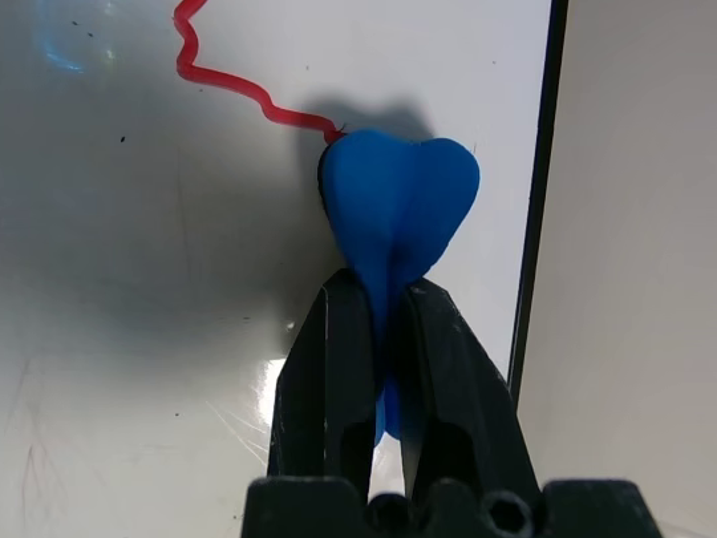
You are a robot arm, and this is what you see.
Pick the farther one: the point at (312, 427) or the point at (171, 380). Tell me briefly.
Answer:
The point at (171, 380), by depth.
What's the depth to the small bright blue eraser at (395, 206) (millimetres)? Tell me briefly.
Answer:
Its depth is about 119 mm.
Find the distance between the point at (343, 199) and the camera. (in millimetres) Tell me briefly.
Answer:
Estimated at 115 mm.
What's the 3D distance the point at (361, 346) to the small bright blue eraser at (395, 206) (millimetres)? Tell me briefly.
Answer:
roughly 39 mm
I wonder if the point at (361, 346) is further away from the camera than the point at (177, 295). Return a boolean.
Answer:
False
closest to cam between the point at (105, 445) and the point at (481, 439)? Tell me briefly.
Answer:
The point at (481, 439) is nearer.
